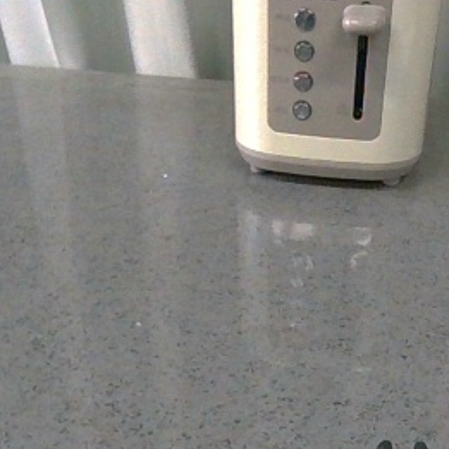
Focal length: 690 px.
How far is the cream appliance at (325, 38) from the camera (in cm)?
48.9
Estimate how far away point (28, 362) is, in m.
0.341
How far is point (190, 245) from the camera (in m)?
0.452
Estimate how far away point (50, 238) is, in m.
0.454
